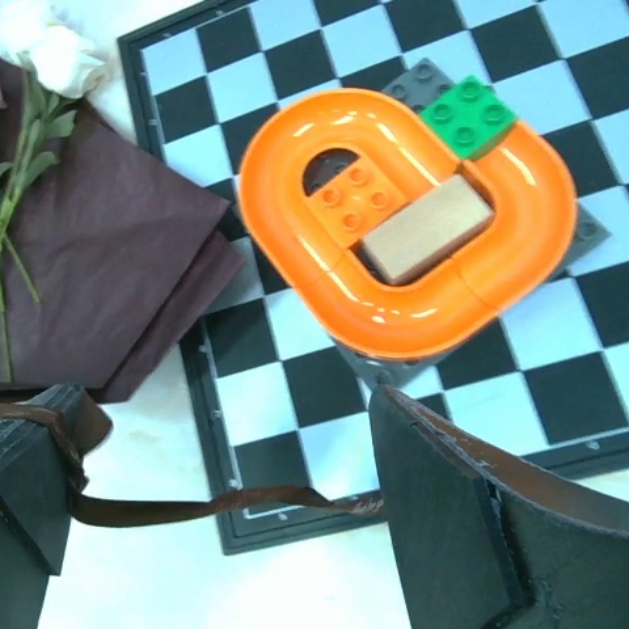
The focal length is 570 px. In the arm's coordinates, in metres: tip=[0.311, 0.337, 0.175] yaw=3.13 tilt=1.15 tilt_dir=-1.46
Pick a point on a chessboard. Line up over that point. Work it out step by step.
Chessboard: at (628, 372)
Where the gripper would land: (307, 432)
Gap right in the picture ≈ 0.144 m
Gap up in the picture ≈ 0.023 m
Picture right, in the arm's axes = (cos(yaw), sin(yaw)) = (cos(3.13), sin(3.13)) = (-1.000, 0.012)
Picture up, in the arm's axes = (-sin(yaw), cos(yaw)) = (-0.012, -1.000)
Move = gap right × picture right + gap up × picture up = 0.144 × (-1.000, 0.012) + 0.023 × (-0.012, -1.000) = (-0.144, -0.021) m
Target = tip + move = (0.311, 0.337) + (-0.144, -0.021) = (0.167, 0.316) m
Length of the move = √((-0.144)² + (-0.021)²) = 0.146 m
Lined up before the move (within 0.02 m)? 0.146 ≥ 0.02, so no
